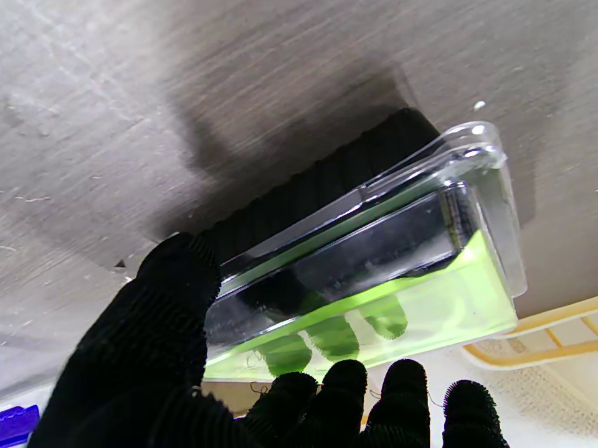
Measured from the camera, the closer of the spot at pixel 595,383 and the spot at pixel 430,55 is the spot at pixel 430,55.
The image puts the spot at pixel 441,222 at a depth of 9.4 cm.
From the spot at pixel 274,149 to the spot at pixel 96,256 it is 10.0 cm.
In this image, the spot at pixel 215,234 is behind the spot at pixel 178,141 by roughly 3.2 cm.
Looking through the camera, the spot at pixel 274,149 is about 12.1 cm away.
